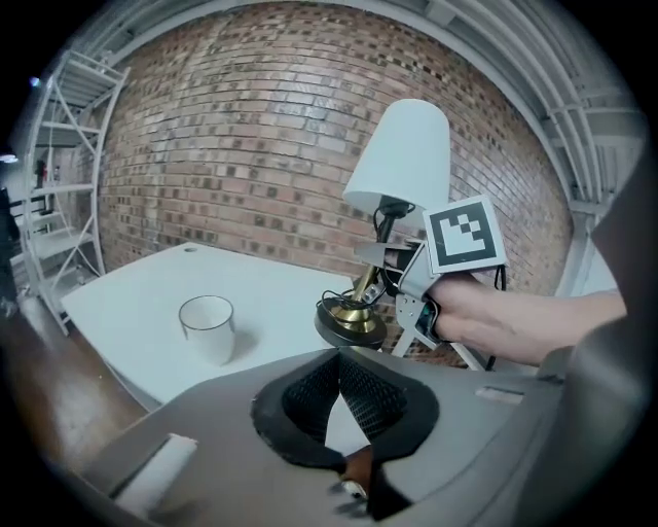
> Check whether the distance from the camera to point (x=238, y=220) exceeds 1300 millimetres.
no
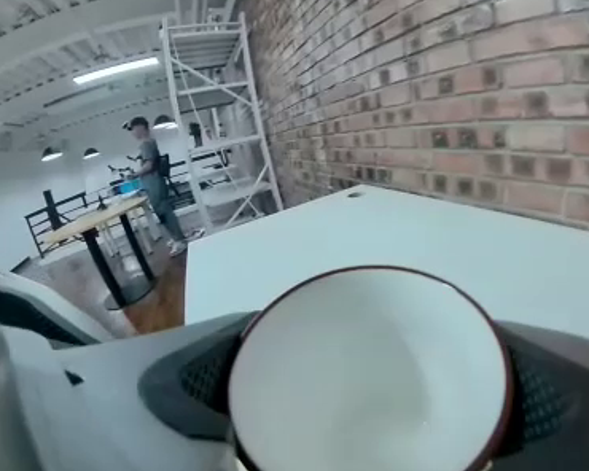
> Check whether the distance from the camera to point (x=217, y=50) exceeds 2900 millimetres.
no
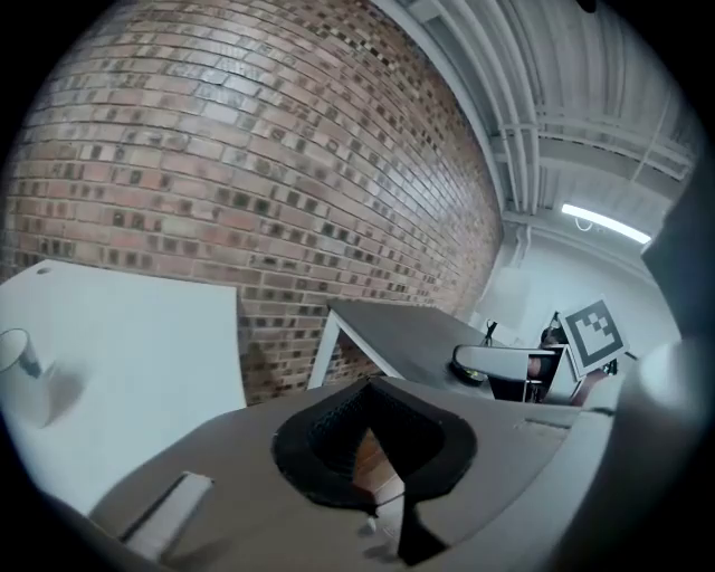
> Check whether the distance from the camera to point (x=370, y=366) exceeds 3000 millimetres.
no
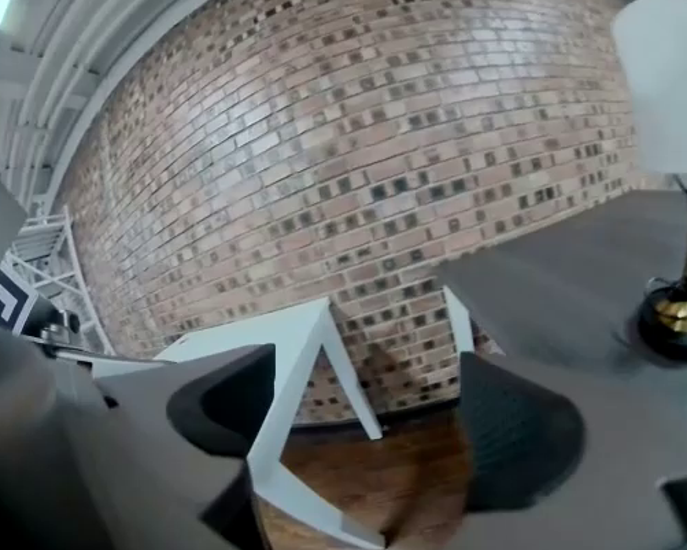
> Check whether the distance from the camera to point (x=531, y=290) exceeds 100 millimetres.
yes
